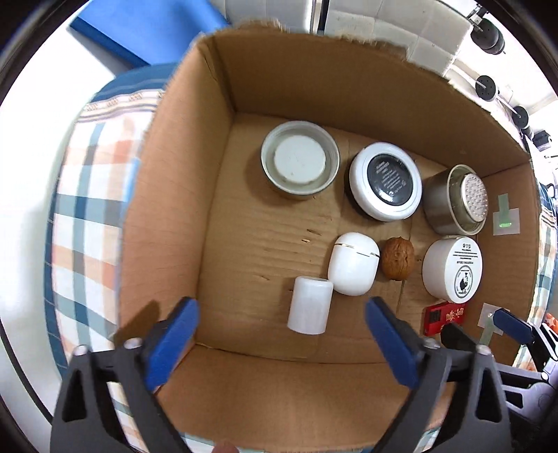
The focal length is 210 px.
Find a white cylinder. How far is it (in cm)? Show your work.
Pixel: (309, 305)
Endpoints: (291, 302), (329, 309)
Size in the image = √((329 - 291)² + (309 - 302)²) = 39 px
Physical size ≈ 3.1 cm
Distance = focal length · physical size / size in the image = 210 · 3.1 / 39 = 16.7 cm
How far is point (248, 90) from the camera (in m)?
0.154
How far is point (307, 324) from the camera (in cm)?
15.6
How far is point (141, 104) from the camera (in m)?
0.192
